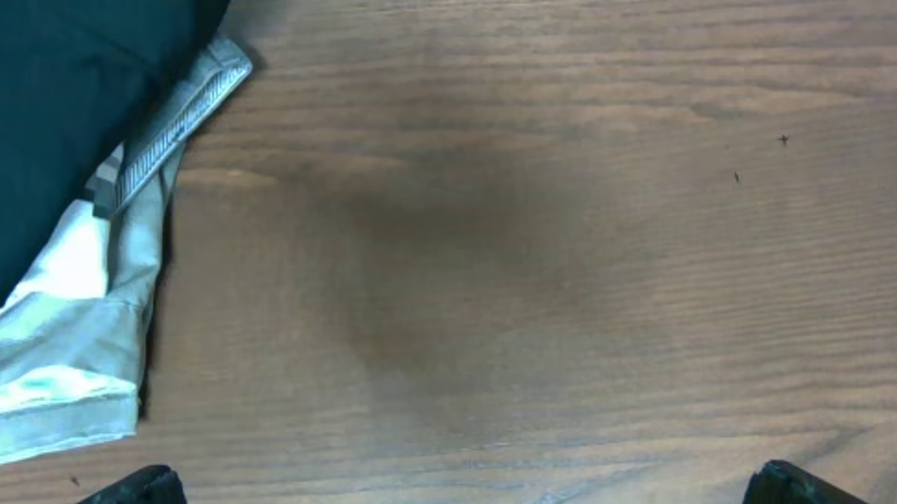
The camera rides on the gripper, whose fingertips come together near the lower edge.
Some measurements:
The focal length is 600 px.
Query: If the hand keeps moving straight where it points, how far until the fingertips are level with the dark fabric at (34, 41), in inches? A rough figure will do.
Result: 7 inches forward.
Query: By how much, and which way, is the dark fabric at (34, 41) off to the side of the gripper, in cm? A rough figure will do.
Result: Roughly 18 centimeters to the left for the dark fabric at (34, 41).
